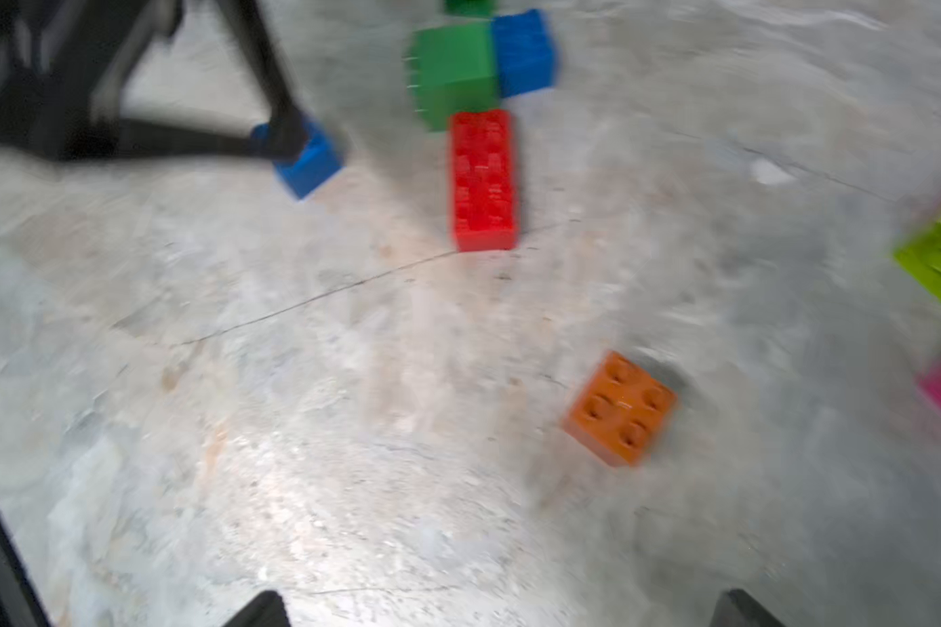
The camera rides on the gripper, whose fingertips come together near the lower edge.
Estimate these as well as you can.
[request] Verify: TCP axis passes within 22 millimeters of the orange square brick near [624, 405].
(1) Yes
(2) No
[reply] 2
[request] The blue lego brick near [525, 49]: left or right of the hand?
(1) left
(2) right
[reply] 2
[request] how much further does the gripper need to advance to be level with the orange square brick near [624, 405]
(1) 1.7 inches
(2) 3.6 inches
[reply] 2
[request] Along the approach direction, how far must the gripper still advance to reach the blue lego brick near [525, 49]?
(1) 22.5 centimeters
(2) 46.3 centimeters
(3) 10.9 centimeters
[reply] 1
